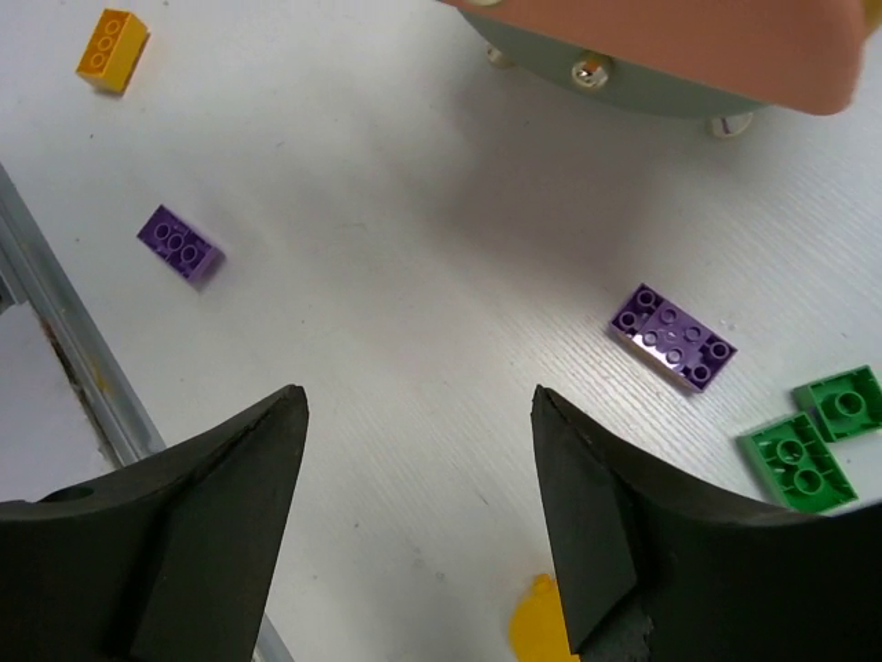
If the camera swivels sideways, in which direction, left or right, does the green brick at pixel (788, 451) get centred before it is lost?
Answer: right
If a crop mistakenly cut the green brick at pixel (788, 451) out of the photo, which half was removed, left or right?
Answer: right
